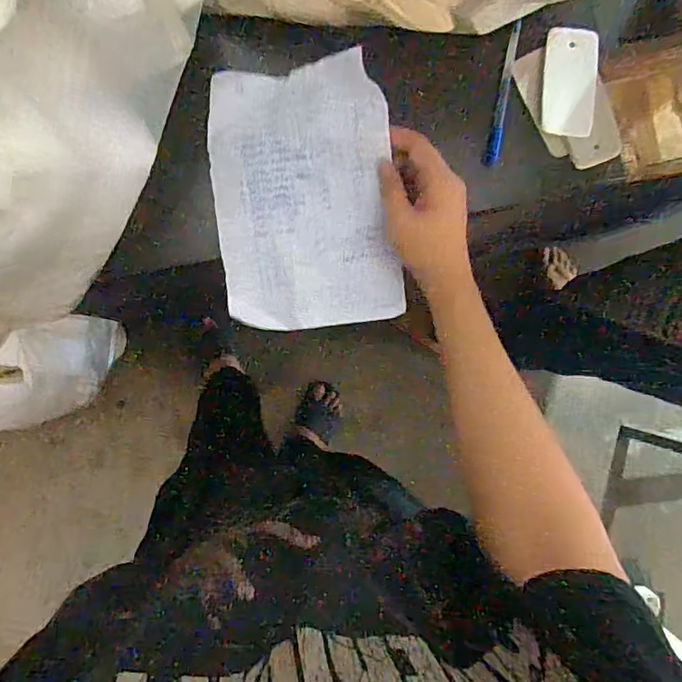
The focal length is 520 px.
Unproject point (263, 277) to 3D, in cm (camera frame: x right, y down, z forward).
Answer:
(-7.1, -5.8, 48.0)

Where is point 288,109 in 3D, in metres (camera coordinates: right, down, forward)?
(-0.047, -0.209, 0.469)

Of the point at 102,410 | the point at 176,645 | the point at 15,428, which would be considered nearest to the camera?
the point at 176,645

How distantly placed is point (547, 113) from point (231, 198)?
0.316 meters

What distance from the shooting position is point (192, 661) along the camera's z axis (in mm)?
276

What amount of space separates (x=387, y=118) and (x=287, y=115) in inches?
3.61

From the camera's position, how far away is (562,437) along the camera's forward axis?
1513 millimetres

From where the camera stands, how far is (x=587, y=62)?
506 millimetres

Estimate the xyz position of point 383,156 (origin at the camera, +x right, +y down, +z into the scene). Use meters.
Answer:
(0.037, -0.160, 0.453)

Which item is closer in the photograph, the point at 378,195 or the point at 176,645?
the point at 176,645

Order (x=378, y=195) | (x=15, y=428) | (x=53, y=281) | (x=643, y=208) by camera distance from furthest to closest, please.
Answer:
(x=15, y=428) > (x=643, y=208) > (x=378, y=195) > (x=53, y=281)

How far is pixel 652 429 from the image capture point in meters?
1.378

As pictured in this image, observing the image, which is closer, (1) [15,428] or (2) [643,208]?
(2) [643,208]

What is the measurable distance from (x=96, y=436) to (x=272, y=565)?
110.4 cm

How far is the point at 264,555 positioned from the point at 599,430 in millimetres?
1356

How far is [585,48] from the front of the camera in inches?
19.85

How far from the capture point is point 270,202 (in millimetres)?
476

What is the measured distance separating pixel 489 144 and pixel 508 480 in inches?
12.52

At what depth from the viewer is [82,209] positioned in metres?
0.347

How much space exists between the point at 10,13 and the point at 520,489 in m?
0.418

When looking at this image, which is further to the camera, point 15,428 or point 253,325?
point 15,428

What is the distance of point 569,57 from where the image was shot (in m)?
0.506

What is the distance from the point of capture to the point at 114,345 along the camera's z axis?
1.254m
